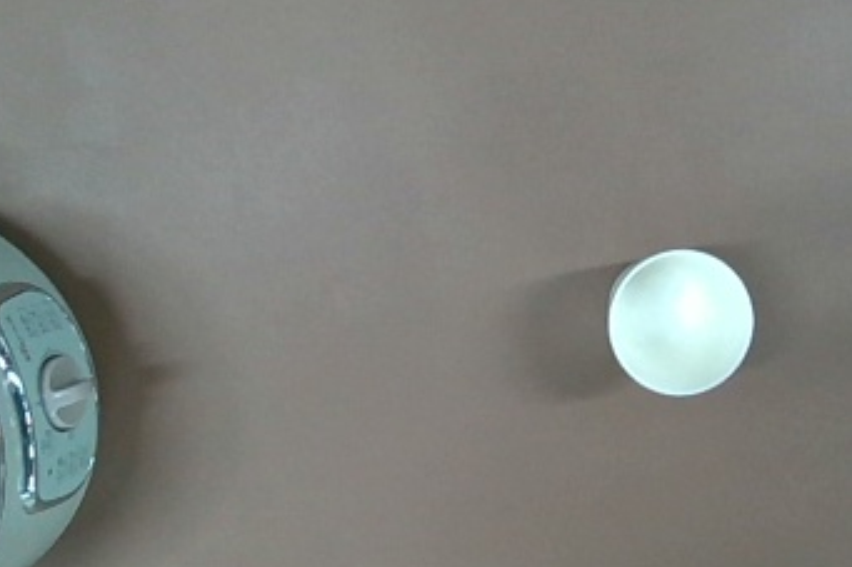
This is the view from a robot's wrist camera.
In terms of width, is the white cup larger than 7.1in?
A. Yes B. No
B

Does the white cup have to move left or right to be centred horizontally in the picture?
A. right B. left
B

